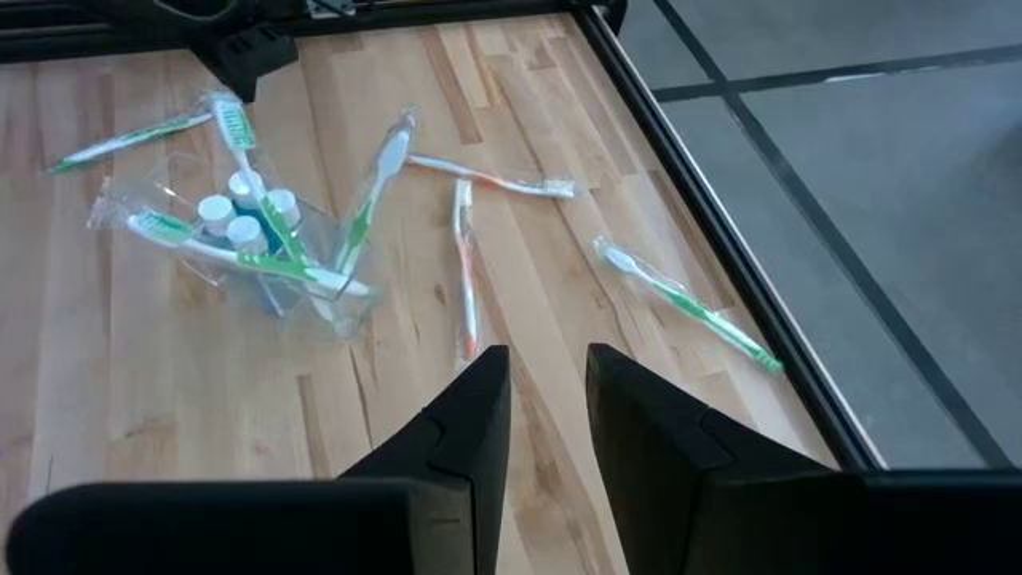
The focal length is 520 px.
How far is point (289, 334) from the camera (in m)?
0.425
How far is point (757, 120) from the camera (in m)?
1.914
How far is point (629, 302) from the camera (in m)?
0.481
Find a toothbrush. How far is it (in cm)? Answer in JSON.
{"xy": [612, 253], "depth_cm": 49.6}
